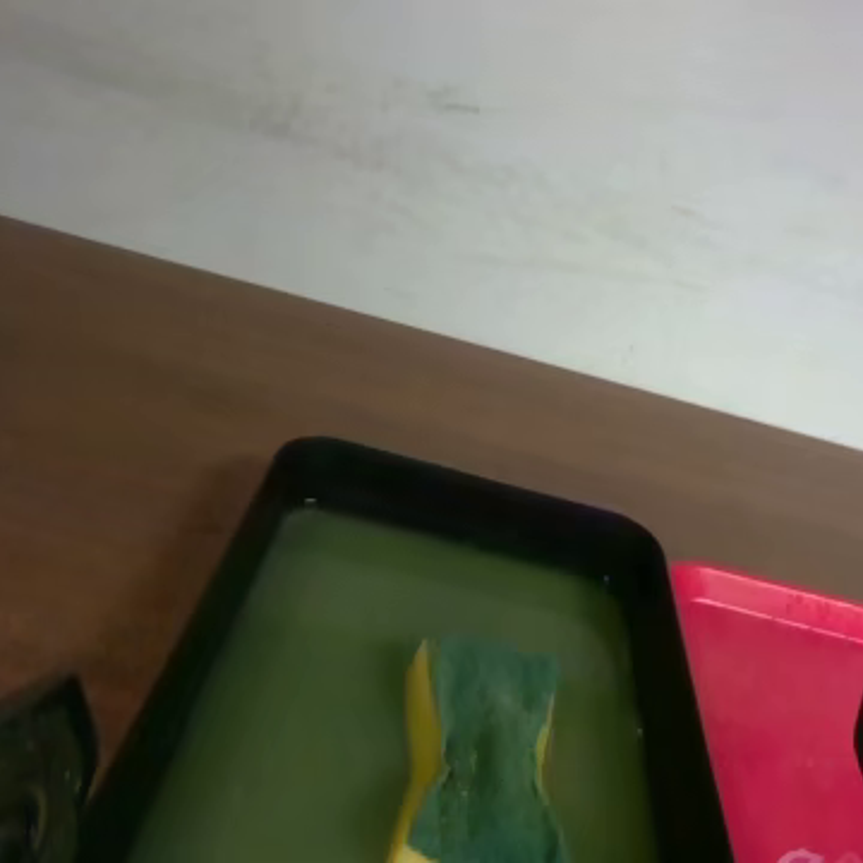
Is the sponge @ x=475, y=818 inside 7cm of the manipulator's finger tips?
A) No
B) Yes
A
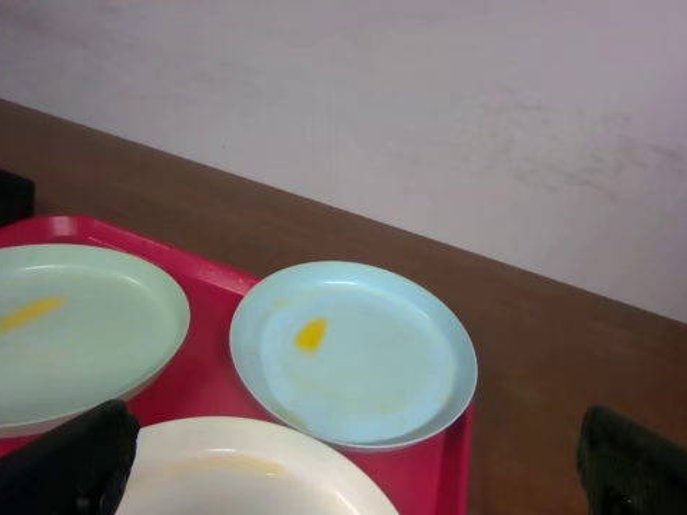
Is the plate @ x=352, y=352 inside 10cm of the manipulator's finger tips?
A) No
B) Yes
A
